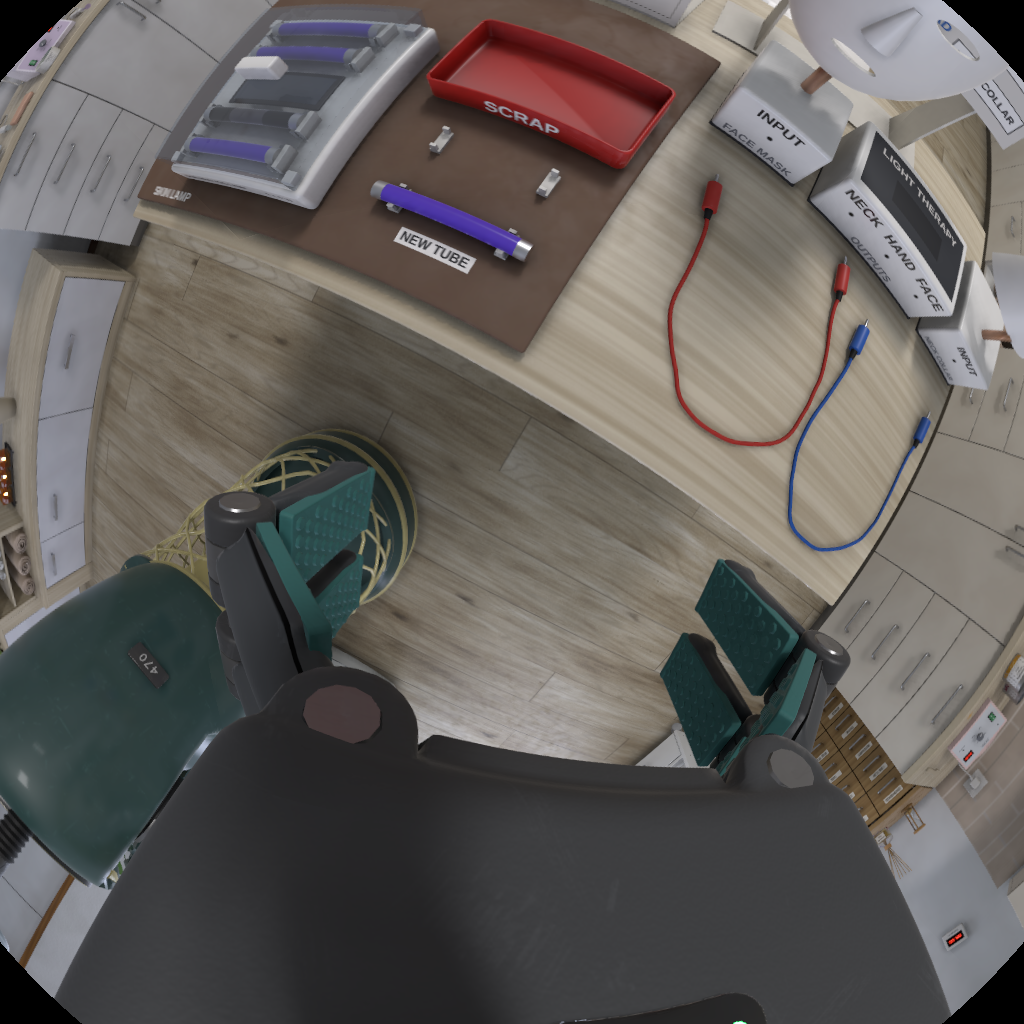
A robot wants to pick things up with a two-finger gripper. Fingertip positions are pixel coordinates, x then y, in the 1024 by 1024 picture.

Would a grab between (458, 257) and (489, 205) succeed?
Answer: Yes

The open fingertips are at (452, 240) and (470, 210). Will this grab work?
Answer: Yes

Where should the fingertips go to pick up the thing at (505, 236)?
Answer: [[438, 238], [462, 202]]

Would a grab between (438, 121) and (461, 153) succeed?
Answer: Yes

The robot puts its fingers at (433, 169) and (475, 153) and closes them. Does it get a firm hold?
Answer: No

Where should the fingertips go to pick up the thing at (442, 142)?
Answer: [[412, 144], [473, 139]]

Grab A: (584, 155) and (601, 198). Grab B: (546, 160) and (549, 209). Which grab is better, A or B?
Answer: B

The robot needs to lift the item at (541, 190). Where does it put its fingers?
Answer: [[535, 158], [561, 212]]

